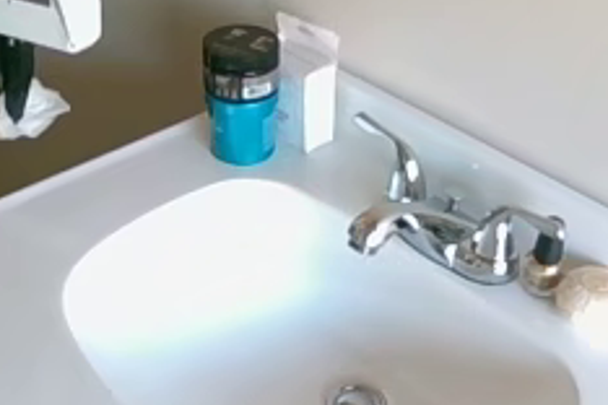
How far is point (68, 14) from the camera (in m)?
0.886
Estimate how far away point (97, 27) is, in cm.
92.0
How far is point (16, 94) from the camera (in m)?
0.977
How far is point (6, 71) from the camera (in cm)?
96.5
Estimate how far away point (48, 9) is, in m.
0.899
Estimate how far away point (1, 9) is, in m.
0.927
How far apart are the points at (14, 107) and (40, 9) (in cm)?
12.3
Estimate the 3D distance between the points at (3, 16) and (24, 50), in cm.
4.0
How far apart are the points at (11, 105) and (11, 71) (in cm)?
3.6
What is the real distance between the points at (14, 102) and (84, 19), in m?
0.133
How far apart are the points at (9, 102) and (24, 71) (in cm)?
3.5
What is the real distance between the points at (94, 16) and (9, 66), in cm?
10.9
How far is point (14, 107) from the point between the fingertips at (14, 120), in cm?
2.4
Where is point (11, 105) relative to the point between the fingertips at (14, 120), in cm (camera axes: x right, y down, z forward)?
0.4, -1.4, -2.3
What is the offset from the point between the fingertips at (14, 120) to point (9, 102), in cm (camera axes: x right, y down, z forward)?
0.2, -1.6, -2.3
